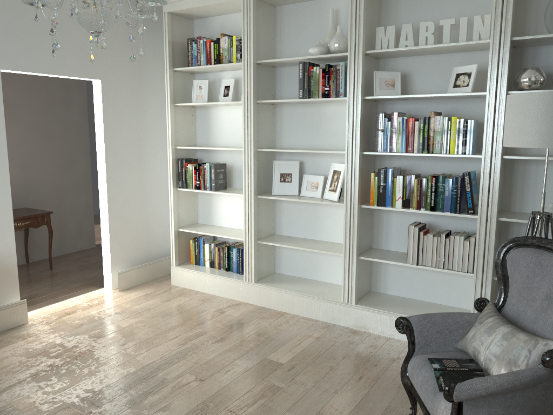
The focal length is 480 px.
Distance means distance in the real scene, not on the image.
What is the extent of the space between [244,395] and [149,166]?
2861 mm

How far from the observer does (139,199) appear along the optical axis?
4.89 metres

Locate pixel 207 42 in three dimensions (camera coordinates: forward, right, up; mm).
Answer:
(4437, -638, 1523)

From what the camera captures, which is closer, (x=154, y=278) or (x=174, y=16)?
(x=174, y=16)

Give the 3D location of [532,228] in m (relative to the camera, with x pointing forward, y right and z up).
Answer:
(2.63, 1.40, -0.12)

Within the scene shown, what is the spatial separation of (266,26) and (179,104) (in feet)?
3.62

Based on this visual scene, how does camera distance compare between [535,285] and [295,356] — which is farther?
[295,356]

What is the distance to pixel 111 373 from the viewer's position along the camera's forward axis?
309cm

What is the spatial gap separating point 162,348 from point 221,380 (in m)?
0.66

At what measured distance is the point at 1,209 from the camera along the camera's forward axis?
12.2ft

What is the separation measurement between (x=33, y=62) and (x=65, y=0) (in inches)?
24.5

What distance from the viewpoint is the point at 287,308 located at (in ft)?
13.5

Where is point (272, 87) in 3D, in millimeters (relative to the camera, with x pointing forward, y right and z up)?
(4307, -32, 1081)

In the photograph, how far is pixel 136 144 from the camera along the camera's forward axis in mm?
4799

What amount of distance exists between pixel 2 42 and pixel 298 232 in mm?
2827

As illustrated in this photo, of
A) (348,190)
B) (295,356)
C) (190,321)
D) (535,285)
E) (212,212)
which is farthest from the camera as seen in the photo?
(212,212)

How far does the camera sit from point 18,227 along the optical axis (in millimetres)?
4957

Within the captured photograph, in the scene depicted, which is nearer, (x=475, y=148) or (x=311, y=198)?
(x=475, y=148)

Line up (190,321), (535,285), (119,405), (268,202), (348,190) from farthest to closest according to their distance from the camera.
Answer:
(268,202)
(190,321)
(348,190)
(119,405)
(535,285)

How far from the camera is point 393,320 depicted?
360cm

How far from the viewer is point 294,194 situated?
165 inches

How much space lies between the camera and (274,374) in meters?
3.08

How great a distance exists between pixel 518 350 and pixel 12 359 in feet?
10.3
